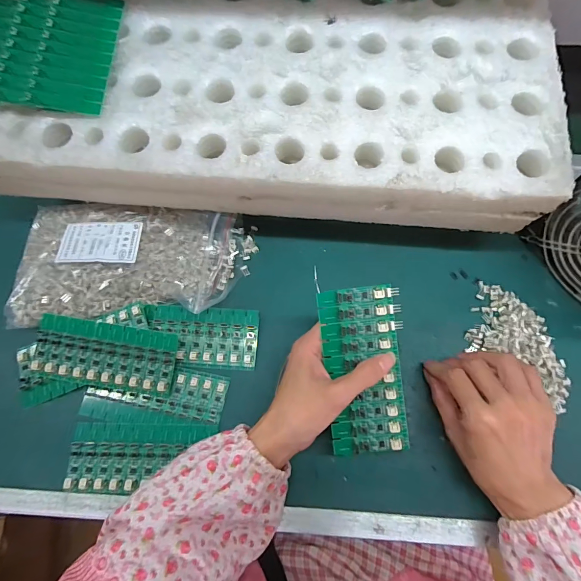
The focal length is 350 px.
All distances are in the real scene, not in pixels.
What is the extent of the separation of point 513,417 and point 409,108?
275 millimetres

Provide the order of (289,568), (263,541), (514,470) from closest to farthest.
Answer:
(514,470) → (263,541) → (289,568)

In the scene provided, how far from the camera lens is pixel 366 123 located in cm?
31.9

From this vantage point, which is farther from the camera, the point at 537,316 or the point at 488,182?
the point at 537,316

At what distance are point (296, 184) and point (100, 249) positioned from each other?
213 mm

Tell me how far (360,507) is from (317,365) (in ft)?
0.465

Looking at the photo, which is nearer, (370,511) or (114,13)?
(370,511)

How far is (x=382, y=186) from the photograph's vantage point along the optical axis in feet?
0.993

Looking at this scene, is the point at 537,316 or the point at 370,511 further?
the point at 537,316

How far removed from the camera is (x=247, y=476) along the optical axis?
269 mm

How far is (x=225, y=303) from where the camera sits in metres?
0.389

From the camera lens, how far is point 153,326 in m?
0.369

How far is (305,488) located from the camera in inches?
12.59

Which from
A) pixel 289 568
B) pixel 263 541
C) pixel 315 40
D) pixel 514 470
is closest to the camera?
pixel 514 470

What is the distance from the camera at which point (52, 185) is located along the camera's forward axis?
0.349 m

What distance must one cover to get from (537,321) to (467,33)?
0.293m

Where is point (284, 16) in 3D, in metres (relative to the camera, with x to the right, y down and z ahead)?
(-0.006, -0.274, 0.354)

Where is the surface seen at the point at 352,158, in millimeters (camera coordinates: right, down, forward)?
(55, -116, 312)

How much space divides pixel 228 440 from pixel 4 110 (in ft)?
1.164

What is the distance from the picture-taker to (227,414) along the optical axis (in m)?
0.350

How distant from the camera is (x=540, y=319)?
1.201 feet

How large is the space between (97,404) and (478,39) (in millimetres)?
515

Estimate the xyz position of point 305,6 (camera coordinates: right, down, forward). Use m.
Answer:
(0.015, -0.286, 0.356)
